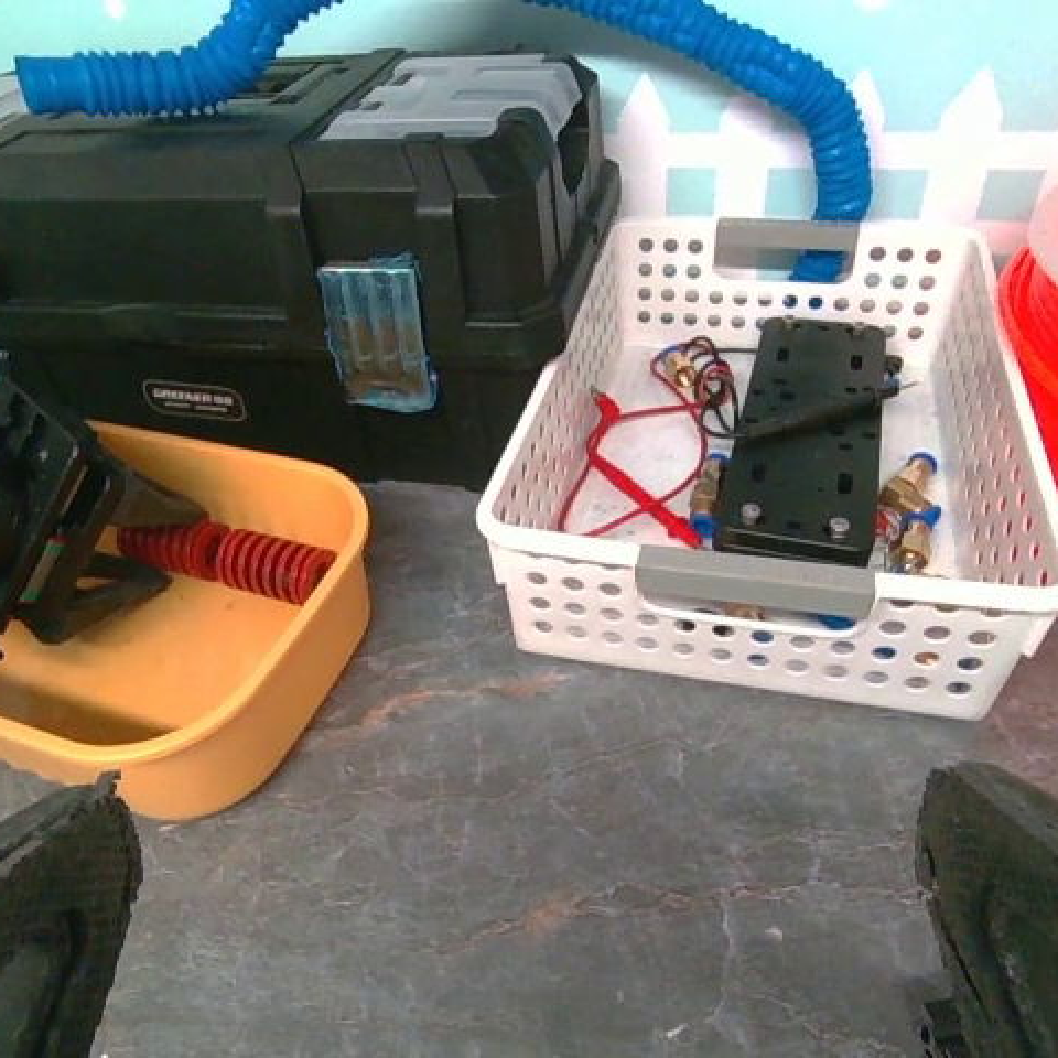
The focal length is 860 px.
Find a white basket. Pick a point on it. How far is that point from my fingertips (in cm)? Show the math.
Where the fingertips would meet: pixel (502, 820), depth ≈ 9.6 cm
White basket: pixel (937, 640), depth ≈ 30.0 cm
Forward = object depth − fingertip depth = 30.0 − 9.6 = 20.4 cm
Right of the fingertips ≈ 15.6 cm
Down from the fingertips ≈ 0.8 cm
Straight-line distance = √(forward² + right² + down²) = √(20.4² + 15.6² + 0.8²) = 25.7 cm
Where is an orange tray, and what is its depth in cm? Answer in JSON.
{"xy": [188, 693], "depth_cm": 38.1}
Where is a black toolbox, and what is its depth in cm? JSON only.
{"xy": [331, 270], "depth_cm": 37.4}
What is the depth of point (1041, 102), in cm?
43.4
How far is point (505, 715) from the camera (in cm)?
35.6
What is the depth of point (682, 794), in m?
0.32
